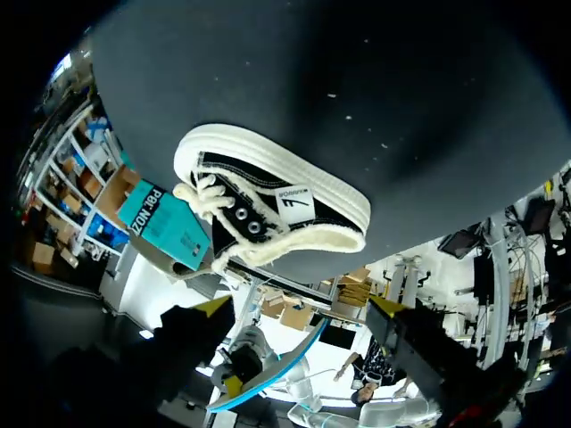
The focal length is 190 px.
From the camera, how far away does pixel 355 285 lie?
9.083ft

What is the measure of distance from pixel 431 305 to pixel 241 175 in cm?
395.0

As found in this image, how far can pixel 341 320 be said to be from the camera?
2.881m

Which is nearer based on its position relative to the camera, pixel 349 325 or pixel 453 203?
pixel 453 203

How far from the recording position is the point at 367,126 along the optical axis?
12.9cm

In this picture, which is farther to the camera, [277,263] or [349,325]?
[349,325]

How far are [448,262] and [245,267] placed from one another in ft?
6.767

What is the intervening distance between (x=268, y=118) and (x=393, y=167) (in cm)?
12.7

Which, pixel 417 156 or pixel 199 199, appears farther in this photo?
pixel 199 199

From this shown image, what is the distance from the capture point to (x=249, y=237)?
0.158 meters

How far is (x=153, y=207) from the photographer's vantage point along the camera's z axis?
1.354 feet

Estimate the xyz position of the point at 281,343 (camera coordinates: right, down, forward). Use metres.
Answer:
(-0.284, 2.014, 2.818)

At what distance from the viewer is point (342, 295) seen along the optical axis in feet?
9.062

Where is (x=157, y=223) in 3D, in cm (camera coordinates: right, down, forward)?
(-37.8, -1.3, 40.2)

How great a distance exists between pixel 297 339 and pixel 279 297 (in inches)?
75.06

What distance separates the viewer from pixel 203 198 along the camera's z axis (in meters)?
0.173

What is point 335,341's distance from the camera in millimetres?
2688

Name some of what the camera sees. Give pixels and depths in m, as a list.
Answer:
- shoe (268, 214): 0.167 m
- shoebox (165, 226): 0.407 m
